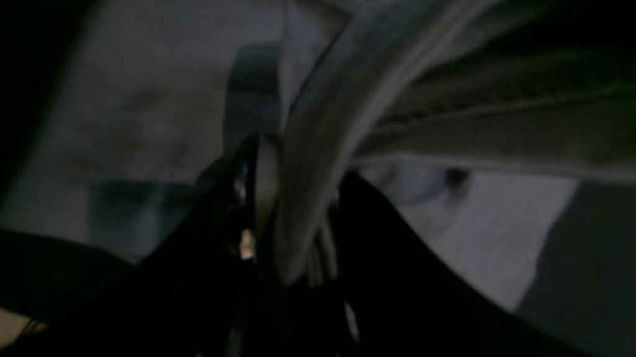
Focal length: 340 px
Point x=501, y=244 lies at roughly eight inches from the camera.
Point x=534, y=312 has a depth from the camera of nine inches.
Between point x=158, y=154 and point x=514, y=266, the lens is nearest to point x=158, y=154.
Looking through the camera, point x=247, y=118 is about six inches away.
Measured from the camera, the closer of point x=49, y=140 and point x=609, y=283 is point x=49, y=140.
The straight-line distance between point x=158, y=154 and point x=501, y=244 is eight inches.
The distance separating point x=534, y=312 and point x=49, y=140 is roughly twelve inches.
